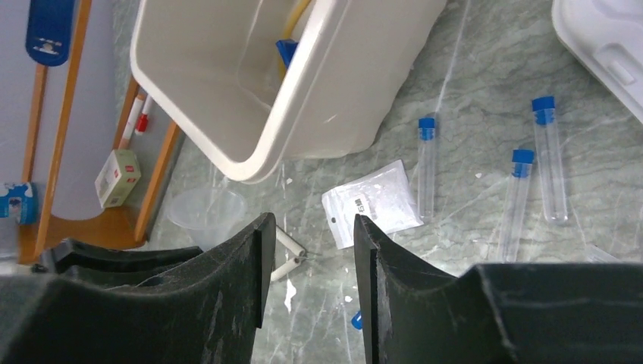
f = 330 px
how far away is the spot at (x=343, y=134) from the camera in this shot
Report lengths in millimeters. 248 millimeters
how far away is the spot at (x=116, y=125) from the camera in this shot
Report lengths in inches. 27.1 inches
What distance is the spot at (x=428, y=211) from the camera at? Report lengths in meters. 0.273 meters
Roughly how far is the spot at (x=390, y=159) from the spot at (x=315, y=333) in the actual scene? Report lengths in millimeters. 204 millimeters
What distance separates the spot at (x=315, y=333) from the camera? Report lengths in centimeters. 35.3 centimeters
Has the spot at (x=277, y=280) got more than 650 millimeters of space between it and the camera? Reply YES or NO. NO
